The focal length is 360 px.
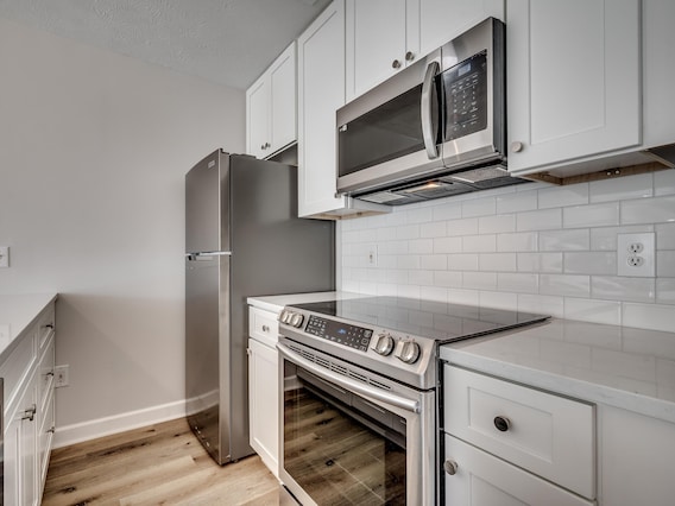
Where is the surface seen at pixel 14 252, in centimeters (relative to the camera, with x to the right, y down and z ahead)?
(-187, 0, 199)

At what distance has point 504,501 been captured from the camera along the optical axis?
840 millimetres

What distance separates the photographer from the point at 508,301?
1.49 metres

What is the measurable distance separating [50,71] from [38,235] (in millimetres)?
1013

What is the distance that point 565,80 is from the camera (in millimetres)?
1025

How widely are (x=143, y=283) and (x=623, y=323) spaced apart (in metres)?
2.54

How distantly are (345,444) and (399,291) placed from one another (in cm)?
88

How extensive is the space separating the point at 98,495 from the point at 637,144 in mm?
2483

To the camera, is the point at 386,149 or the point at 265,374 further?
the point at 265,374

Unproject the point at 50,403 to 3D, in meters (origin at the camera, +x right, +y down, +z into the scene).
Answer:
(-1.56, 0.82, 1.87)

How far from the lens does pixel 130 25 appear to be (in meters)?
2.04

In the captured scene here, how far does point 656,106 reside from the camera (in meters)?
0.89

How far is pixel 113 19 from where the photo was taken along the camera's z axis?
1.98 m

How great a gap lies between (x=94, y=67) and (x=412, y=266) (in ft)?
7.79

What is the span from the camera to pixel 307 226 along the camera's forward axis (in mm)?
2209

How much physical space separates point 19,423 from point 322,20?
2195 mm

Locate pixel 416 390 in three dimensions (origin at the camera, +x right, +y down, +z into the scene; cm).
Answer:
(21, 37, 97)

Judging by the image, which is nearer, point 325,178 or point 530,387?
point 530,387

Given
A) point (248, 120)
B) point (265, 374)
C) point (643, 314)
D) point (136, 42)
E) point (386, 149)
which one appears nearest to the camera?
point (643, 314)

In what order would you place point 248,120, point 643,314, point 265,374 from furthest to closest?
point 248,120, point 265,374, point 643,314

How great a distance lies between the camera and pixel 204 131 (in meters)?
2.64

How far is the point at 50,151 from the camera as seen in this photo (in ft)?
6.93

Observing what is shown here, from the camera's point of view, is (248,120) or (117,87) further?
(248,120)
